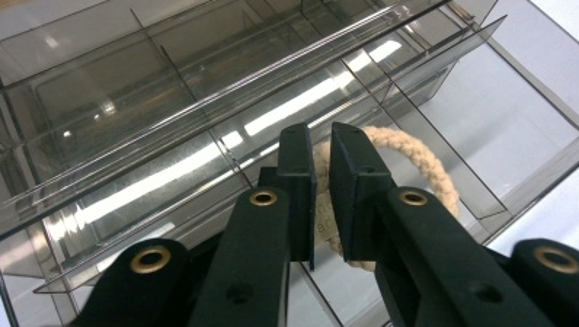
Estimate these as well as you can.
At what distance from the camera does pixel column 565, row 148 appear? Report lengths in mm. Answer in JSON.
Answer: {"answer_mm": 214}
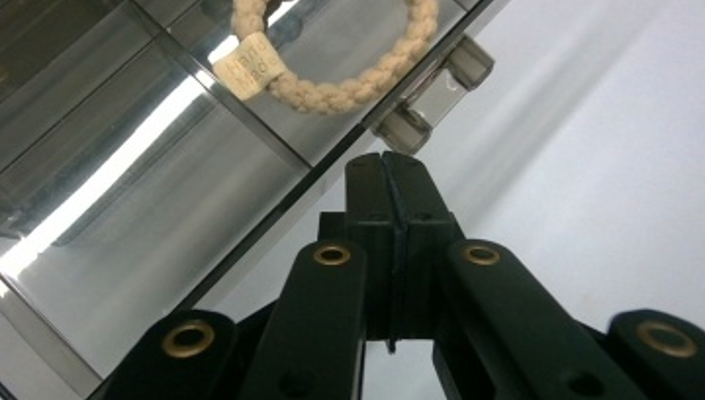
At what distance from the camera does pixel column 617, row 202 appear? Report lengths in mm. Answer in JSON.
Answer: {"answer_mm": 189}
